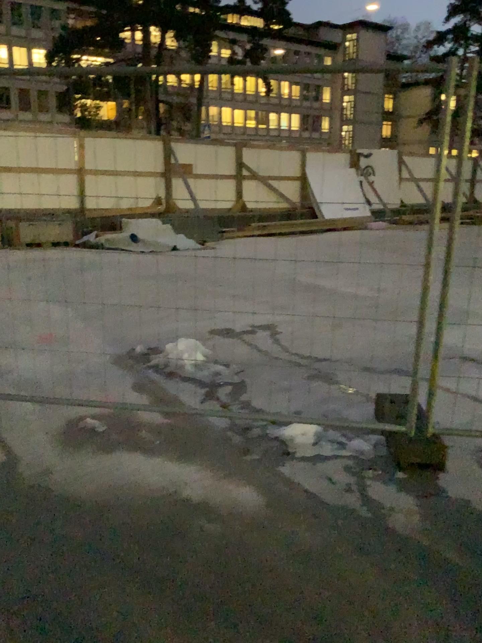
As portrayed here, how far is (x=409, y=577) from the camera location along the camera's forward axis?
2.04 m

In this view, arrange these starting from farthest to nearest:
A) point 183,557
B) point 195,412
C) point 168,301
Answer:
point 195,412, point 168,301, point 183,557

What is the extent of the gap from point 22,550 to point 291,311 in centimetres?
162

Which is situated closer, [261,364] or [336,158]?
[336,158]

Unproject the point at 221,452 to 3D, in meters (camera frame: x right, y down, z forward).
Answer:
(-0.10, 0.76, 2.92)

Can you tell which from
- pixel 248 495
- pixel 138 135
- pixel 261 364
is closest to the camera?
pixel 248 495

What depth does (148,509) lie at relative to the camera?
94.3 inches

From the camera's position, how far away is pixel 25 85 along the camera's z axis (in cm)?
270

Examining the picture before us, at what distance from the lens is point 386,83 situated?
2463mm

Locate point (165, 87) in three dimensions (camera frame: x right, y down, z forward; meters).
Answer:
(-0.36, -1.10, 2.59)

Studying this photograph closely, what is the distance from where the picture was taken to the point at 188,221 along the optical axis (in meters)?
2.77

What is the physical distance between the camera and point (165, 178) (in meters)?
2.73

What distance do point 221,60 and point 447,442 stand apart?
91.1 inches

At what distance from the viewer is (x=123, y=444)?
9.75ft

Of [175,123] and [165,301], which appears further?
[165,301]

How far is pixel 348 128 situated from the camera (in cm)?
252

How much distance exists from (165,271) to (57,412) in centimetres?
121

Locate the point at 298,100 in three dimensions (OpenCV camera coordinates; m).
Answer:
(0.28, -1.01, 2.52)

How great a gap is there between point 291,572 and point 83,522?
0.92 m

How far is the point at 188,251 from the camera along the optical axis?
2.79 meters

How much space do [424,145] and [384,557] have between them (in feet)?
6.03

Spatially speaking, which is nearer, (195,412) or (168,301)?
(168,301)

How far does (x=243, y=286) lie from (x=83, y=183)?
3.27 ft
